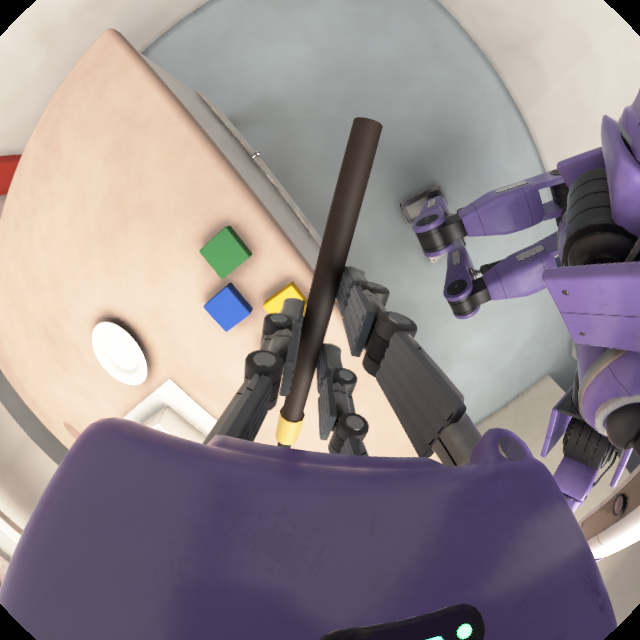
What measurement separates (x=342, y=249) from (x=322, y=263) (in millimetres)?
13

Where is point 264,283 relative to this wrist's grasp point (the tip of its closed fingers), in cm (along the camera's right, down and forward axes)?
(-7.2, -5.6, 19.3)

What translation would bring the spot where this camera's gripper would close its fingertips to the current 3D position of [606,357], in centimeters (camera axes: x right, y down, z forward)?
(31.5, 3.4, 0.5)

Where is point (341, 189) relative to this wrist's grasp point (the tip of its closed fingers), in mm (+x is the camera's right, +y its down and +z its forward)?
(13, -72, -29)

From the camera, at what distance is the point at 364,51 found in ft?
2.12

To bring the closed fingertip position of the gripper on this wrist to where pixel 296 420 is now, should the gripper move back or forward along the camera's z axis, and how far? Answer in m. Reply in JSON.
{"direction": "forward", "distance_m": 0.037}

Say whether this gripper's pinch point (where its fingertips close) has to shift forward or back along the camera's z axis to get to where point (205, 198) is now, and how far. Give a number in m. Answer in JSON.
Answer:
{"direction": "forward", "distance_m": 0.139}

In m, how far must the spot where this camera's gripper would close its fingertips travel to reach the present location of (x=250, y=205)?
0.23

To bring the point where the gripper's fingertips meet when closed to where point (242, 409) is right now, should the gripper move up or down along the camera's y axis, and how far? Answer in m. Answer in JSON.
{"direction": "down", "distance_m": 0.020}

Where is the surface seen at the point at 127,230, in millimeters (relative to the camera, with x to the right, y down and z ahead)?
(-288, -134, 294)

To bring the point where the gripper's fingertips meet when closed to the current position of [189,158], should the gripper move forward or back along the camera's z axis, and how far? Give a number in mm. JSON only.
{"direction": "forward", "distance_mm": 113}

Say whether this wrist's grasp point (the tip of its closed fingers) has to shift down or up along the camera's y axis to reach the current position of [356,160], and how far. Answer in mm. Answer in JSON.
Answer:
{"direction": "up", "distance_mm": 86}

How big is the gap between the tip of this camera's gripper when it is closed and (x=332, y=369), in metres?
0.02

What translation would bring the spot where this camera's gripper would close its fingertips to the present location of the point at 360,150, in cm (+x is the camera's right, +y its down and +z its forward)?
(2.3, -9.1, -4.0)

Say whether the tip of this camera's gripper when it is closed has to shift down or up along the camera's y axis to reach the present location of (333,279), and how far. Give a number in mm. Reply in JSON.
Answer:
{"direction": "up", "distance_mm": 29}

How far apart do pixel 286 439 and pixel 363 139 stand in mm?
210

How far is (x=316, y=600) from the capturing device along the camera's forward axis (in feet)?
0.04

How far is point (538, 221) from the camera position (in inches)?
16.88

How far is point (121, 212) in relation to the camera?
0.28 m
